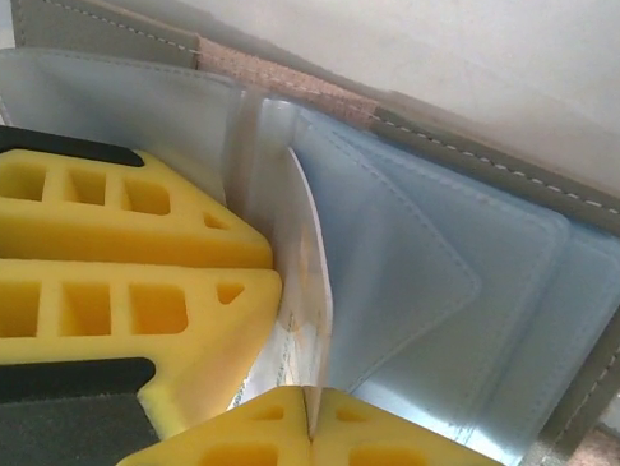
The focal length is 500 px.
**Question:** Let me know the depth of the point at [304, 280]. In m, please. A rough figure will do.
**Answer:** 0.10 metres

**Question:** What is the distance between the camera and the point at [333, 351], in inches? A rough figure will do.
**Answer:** 5 inches

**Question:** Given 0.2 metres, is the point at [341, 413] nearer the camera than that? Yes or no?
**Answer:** yes

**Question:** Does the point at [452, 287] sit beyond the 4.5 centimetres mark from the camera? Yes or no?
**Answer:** yes

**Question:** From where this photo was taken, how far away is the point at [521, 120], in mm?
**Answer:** 85 millimetres

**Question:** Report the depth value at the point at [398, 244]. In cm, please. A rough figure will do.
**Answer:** 10 centimetres

